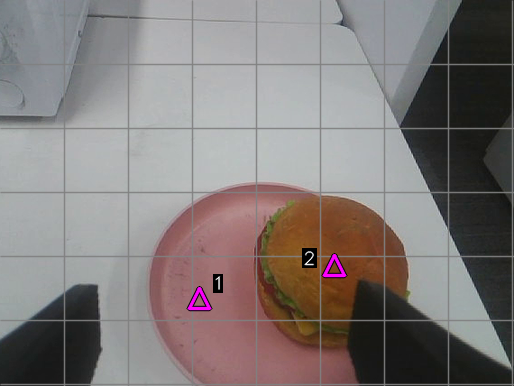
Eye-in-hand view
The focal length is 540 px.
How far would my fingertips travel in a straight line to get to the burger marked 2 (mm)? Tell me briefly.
The gap is 160 millimetres.
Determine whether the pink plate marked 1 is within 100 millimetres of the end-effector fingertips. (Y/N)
N
